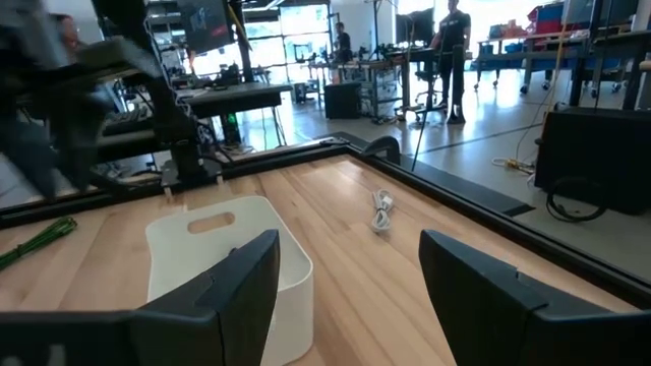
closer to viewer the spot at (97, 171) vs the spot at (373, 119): spot at (97, 171)
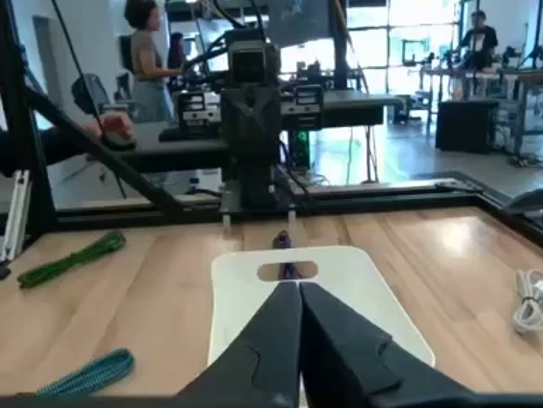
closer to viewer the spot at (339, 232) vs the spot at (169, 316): spot at (169, 316)
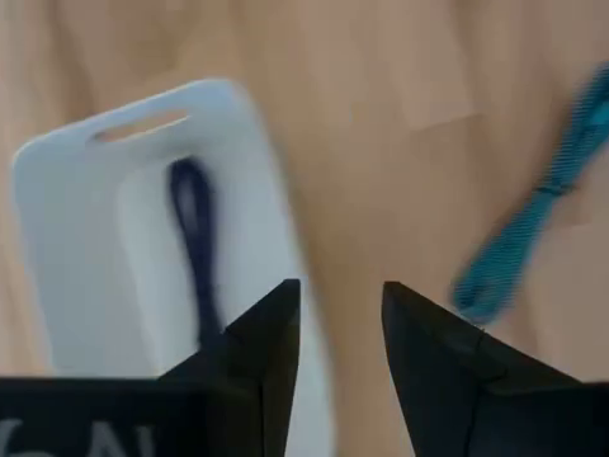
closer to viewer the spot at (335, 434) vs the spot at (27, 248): spot at (27, 248)
